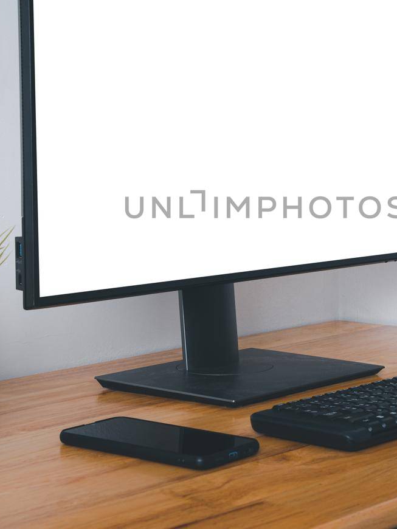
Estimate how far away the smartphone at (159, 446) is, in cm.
83.1
